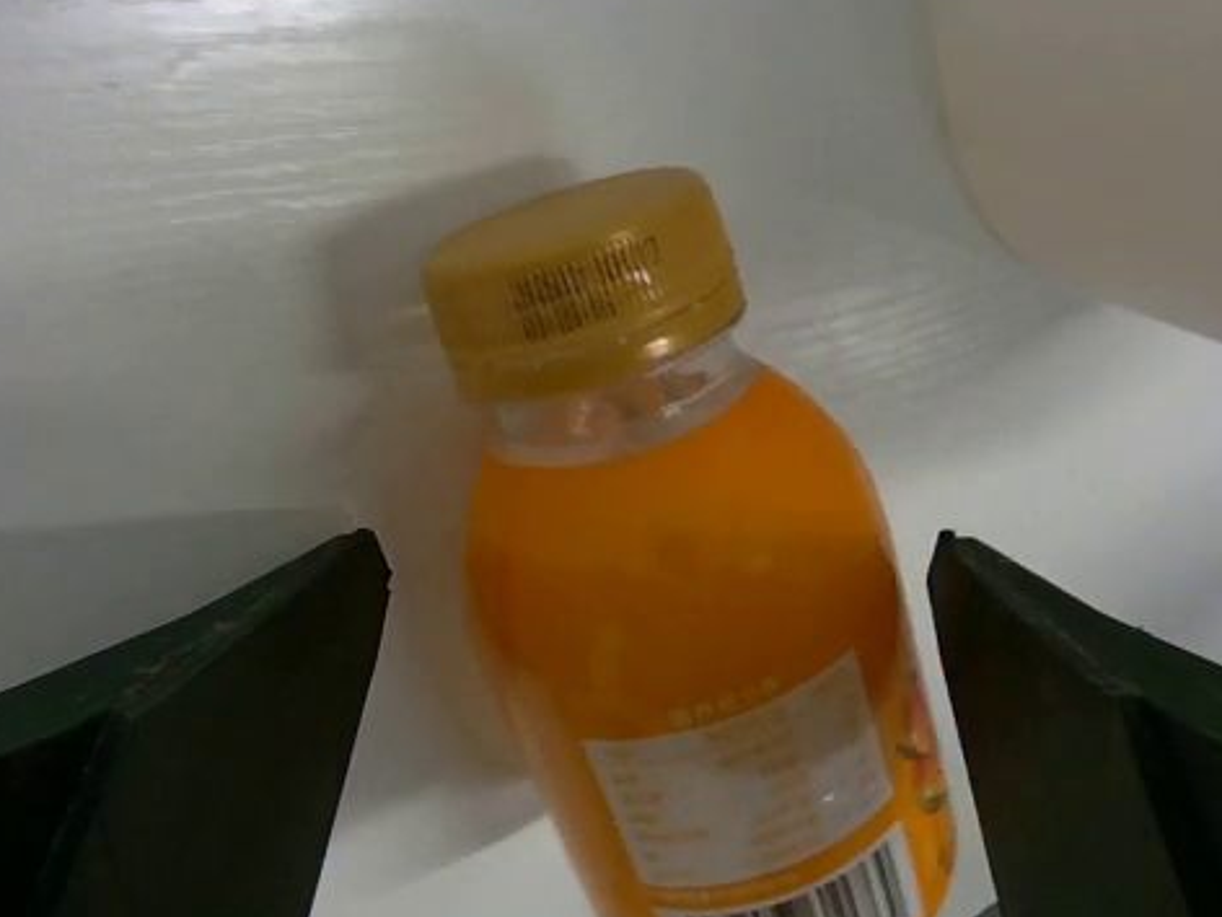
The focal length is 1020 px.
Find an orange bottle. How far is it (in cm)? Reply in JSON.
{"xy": [702, 635], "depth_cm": 11.5}
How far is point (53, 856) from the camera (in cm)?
7.5
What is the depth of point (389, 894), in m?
0.177
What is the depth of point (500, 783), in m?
0.183
